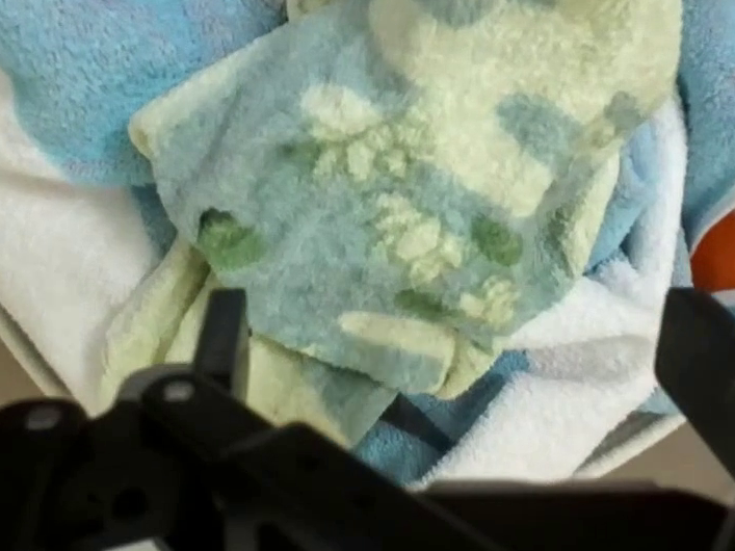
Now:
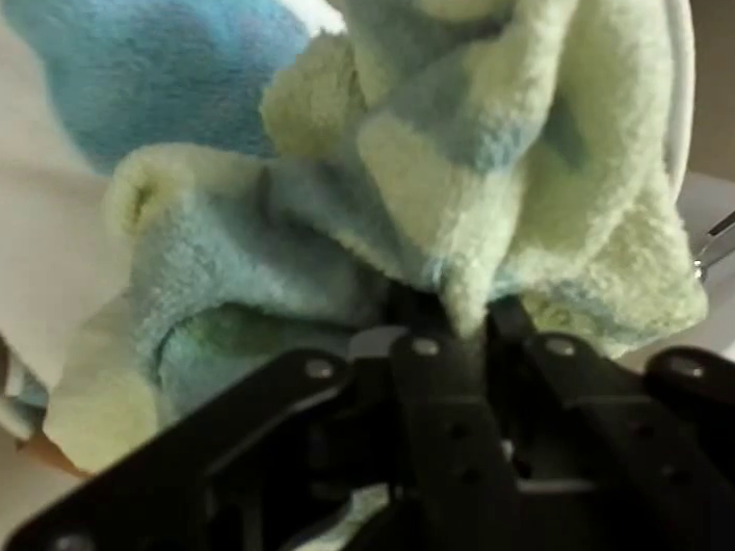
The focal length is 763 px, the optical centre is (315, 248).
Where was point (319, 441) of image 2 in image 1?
on the gripper
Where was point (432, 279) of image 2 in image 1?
moved
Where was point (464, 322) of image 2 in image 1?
moved
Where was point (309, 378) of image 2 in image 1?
on the gripper
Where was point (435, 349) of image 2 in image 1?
on the gripper
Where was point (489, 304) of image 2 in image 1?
moved
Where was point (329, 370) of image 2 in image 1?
on the gripper
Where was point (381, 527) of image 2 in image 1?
on the gripper
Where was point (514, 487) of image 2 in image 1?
on the gripper
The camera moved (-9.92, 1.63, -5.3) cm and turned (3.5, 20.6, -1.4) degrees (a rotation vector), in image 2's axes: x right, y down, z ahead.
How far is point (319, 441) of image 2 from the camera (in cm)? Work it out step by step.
Same point in image 1: it moves with the camera, so can't triangulate
Estimated depth ≈ 11.9 cm
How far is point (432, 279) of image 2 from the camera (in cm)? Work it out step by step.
Same point in image 1: it moved, so can't triangulate
Estimated depth ≈ 14.3 cm
